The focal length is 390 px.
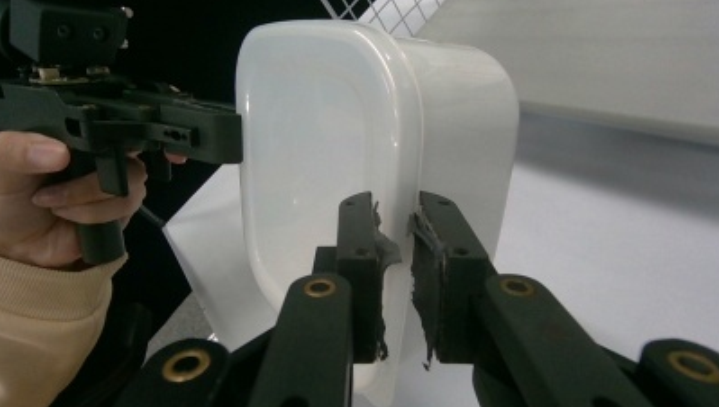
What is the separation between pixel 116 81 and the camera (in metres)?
0.223

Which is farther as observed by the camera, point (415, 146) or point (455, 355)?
point (415, 146)

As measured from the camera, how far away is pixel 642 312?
0.187 metres

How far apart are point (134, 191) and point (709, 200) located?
12.96 inches

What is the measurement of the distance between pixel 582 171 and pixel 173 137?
23.7 cm

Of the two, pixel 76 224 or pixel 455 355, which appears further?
pixel 76 224

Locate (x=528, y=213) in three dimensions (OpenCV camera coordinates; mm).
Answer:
(109, 6, 250)

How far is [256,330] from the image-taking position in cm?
32.2

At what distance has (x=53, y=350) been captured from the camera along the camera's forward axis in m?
0.284

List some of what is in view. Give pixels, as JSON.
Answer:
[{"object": "container", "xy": [341, 123]}]

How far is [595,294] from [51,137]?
11.34 inches

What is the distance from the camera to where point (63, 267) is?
27.7 centimetres

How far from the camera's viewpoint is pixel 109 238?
10.17 inches

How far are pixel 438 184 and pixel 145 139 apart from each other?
0.480ft

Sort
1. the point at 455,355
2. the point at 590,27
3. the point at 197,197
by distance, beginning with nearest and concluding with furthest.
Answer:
1. the point at 455,355
2. the point at 590,27
3. the point at 197,197

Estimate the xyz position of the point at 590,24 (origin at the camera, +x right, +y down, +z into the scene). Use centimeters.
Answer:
(17.5, -13.6, 29.4)

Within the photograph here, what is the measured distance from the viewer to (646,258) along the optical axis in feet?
0.654

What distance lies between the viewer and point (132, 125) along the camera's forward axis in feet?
0.607
